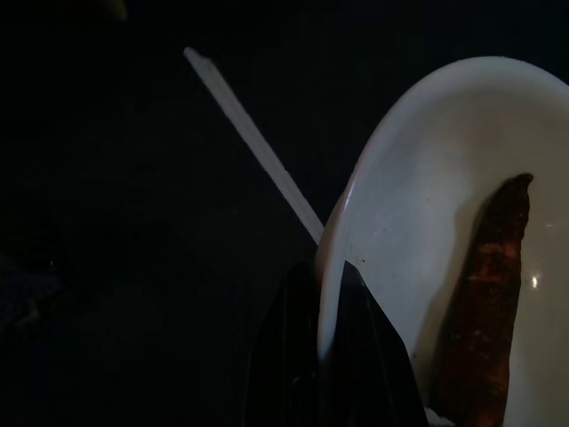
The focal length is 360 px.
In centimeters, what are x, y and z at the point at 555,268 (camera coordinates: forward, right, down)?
(14.7, 11.1, 2.4)

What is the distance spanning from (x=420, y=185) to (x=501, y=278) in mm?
59

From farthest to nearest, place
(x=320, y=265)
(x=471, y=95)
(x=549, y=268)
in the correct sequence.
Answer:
(x=549, y=268) > (x=471, y=95) > (x=320, y=265)

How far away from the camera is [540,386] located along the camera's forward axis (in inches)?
5.68

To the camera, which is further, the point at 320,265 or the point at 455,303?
the point at 455,303

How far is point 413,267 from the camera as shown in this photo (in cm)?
13.1

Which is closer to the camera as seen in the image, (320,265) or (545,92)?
(320,265)

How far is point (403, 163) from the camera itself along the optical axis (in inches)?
4.77

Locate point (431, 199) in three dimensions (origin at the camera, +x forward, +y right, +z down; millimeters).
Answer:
(131, 53, -3)

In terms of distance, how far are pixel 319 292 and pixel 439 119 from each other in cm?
7.0

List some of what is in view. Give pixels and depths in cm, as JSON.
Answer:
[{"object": "white bowl", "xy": [426, 222], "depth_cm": 13.2}]

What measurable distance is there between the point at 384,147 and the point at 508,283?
8.3 centimetres

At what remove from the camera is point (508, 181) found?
0.137m

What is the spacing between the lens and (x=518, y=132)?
0.124 meters

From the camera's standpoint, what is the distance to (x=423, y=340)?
0.418 feet

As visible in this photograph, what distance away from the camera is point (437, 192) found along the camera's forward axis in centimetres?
13.1

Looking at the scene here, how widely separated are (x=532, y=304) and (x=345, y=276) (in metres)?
0.115

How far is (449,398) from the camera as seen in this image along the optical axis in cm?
11.7
